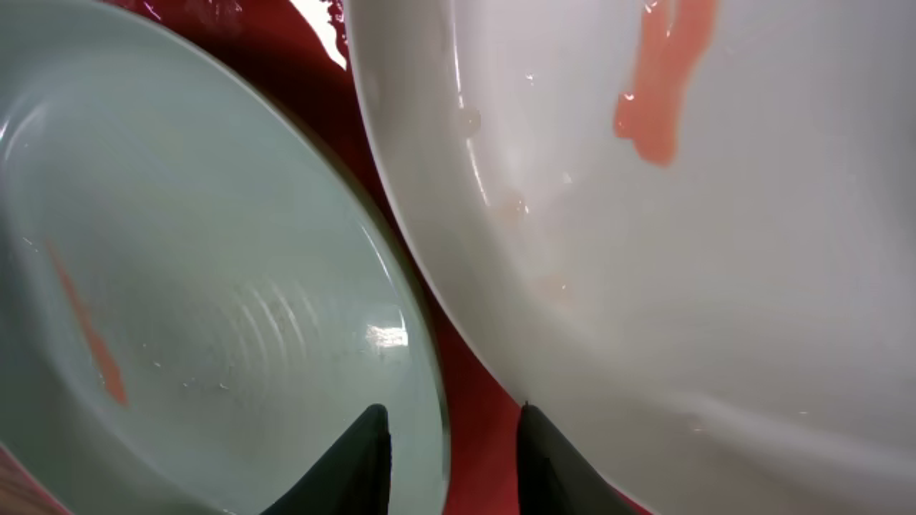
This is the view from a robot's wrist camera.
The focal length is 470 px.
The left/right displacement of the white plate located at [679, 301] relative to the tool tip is 0.043 meters right.
